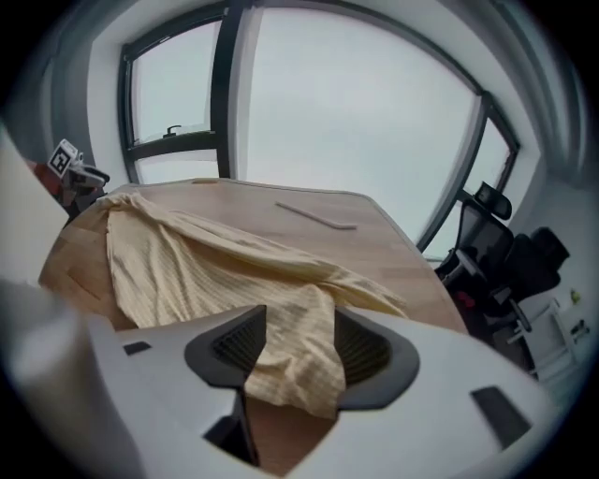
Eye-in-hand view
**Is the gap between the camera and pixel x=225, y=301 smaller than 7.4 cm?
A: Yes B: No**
B

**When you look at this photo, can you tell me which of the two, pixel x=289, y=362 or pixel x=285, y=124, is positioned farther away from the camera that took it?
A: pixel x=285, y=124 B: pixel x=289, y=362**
A

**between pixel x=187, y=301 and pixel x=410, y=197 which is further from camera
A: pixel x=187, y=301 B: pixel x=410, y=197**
B

